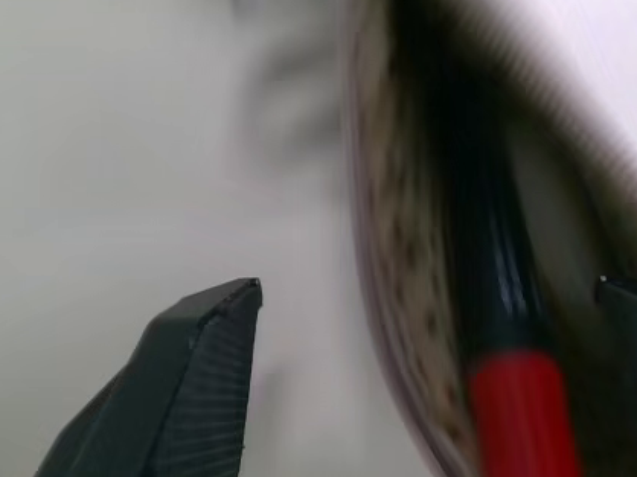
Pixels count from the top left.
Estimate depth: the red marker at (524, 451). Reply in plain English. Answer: 9.9 centimeters.
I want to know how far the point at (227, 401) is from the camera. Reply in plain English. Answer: Around 8.4 centimeters.
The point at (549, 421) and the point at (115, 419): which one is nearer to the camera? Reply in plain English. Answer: Looks like the point at (115, 419).
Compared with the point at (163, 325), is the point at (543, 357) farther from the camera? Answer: Yes.
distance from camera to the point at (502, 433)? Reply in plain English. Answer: It's roughly 10.3 centimeters from the lens.
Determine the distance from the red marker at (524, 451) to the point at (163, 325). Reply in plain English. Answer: They're about 6.4 centimeters apart.
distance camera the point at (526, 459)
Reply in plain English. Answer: It's roughly 9.8 centimeters from the lens.
